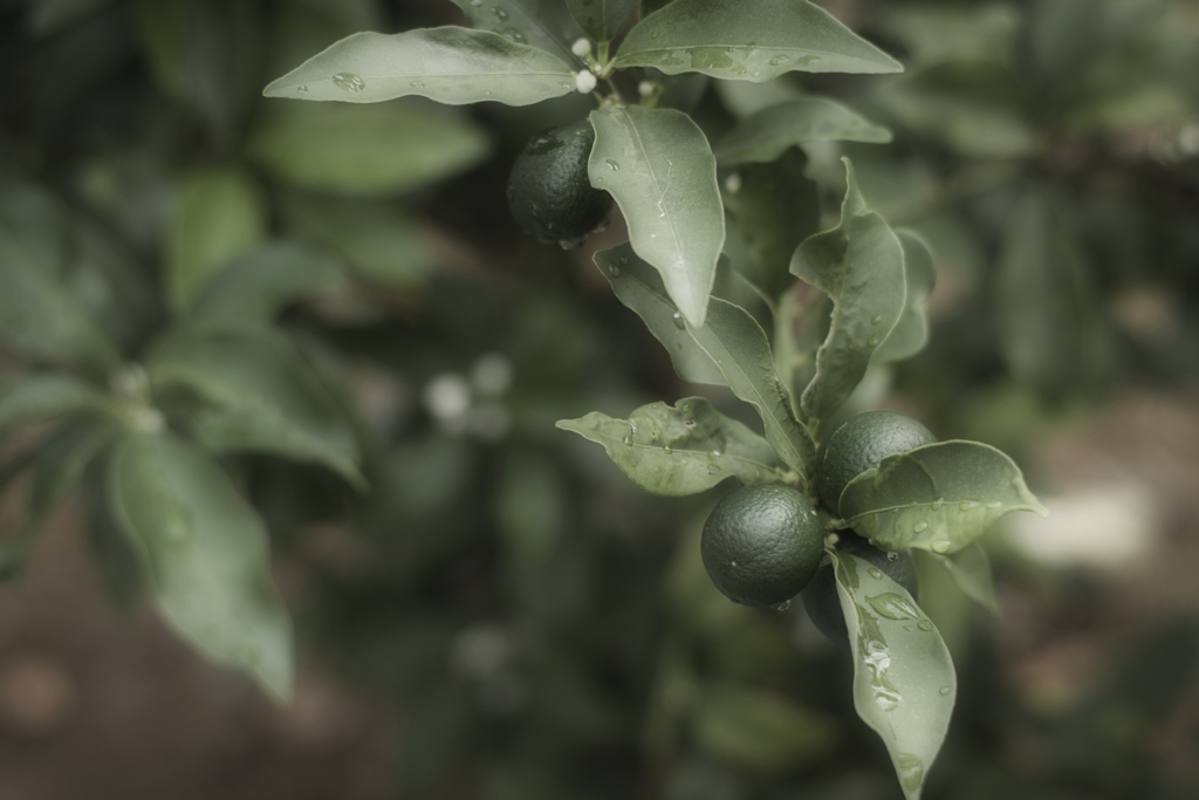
**Do you know how wide the cluster of fruit is? A rough figure will do.**
6 centimeters wide.

**how big is the green leaf at column 429, row 69 lengthwise
A rough figure will do.**
Best guess, 7 centimeters.

**Give your best guess for how wide the unripe lime at column 557, row 187 is. A rough figure will do.**
Approximately 3 centimeters.

**How far apart are the cluster of fruit at column 795, row 527 and the unripe lime at column 557, row 187 in real space, point to point? A rough figure will do.**
About 10 centimeters, straight-line.

